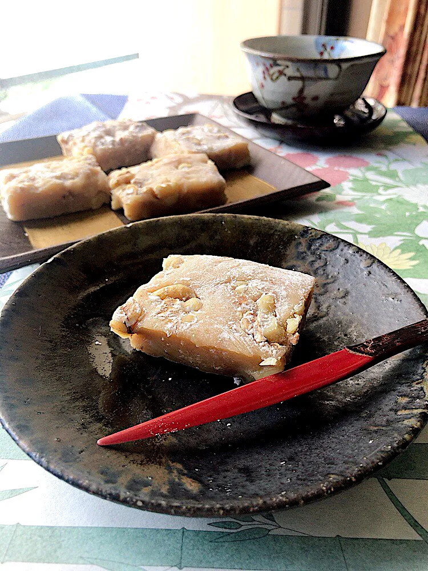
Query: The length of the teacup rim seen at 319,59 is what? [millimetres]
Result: Around 105 millimetres, longest side.
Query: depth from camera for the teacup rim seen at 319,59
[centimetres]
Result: 56.4 centimetres from the camera.
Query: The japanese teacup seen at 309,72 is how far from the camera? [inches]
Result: The camera is 22.6 inches from the japanese teacup seen at 309,72.
